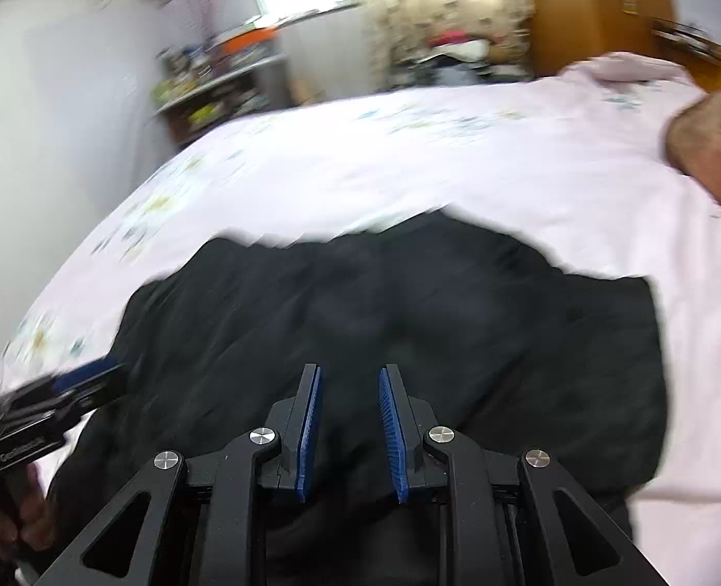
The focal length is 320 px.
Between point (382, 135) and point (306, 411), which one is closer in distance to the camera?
point (306, 411)

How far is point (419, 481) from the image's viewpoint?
0.065 meters

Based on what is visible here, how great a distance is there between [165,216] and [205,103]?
1.353 m

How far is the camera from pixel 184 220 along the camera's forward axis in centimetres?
48.4

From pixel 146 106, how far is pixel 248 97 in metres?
0.589

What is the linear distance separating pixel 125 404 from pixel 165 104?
1.757 m

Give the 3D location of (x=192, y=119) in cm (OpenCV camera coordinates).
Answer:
(-91.7, -96.5, 138.2)

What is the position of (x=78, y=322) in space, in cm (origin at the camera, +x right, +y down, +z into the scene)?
(-43.0, 4.5, 34.0)

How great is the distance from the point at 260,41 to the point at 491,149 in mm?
1552

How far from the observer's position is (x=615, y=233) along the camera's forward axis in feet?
0.889

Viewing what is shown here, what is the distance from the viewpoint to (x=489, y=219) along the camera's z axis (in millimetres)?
338

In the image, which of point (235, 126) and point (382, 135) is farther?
point (235, 126)

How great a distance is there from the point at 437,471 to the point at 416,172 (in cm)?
45.0

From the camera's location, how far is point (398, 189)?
0.425 metres

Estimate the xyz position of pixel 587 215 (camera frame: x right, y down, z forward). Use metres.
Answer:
(0.274, -0.093, 0.303)

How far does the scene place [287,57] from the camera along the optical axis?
1419 mm

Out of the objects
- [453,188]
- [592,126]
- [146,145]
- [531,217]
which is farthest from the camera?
[146,145]

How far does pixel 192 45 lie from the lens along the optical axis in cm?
124.2

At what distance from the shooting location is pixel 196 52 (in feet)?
4.156

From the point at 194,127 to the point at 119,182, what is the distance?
21.10 inches

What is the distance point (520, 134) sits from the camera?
0.485 m

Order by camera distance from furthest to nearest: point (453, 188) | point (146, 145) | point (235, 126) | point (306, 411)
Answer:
point (146, 145) → point (235, 126) → point (453, 188) → point (306, 411)
